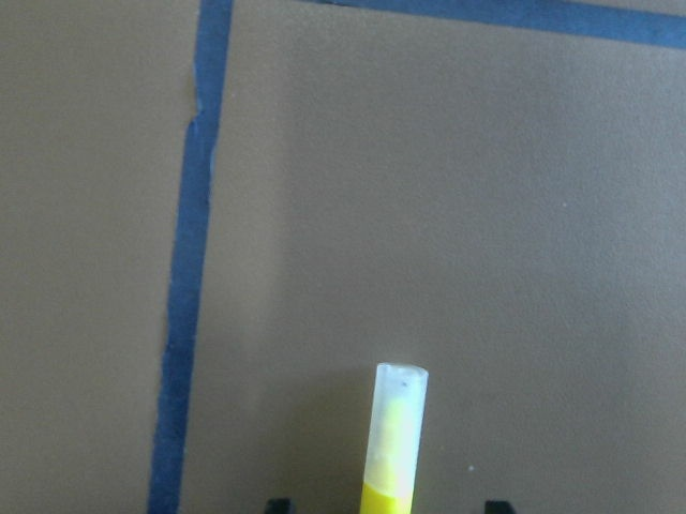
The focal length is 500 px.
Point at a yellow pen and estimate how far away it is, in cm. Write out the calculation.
Pixel: (401, 382)
Edge pixels: (369, 437), (418, 443)
Size in the image = sqrt((418 - 369)^2 + (443 - 437)^2) = 49 px
True size: about 1.5 cm
Distance = focal length * true size / size in the image = 500 * 1.5 / 49 = 15.3 cm
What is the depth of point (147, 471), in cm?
15.7
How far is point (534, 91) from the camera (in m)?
0.157
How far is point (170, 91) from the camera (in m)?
0.154
